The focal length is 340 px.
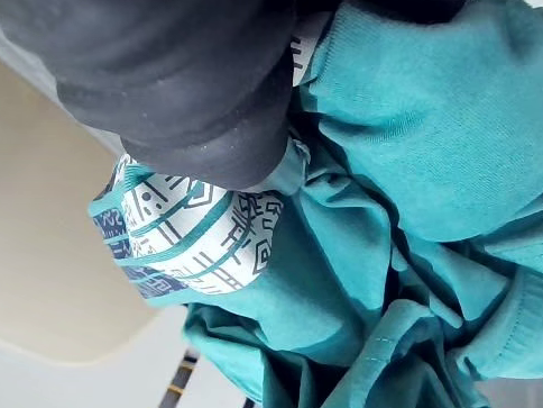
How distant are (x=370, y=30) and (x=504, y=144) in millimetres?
45

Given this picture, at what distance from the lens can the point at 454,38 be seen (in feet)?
0.233

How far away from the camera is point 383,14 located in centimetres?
7.1

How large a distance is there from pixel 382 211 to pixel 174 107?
0.069 meters

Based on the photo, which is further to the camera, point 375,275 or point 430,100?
point 375,275

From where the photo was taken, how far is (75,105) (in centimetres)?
6.3

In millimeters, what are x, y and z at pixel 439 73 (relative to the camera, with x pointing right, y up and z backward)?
(36, 28, -74)

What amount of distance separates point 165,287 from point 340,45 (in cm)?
8.3

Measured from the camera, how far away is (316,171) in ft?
0.330

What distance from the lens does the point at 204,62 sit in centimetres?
5.6

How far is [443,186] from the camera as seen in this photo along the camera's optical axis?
3.67 inches

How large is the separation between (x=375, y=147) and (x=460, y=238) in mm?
45

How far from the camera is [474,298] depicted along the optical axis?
4.42 inches

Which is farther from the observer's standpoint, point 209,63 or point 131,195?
point 131,195

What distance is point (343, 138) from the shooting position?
8.9 cm

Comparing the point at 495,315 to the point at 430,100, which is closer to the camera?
the point at 430,100

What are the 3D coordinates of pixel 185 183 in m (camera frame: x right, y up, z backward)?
(-0.022, 0.005, -0.087)

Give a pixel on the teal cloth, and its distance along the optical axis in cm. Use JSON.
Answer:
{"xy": [420, 260], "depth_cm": 11.4}
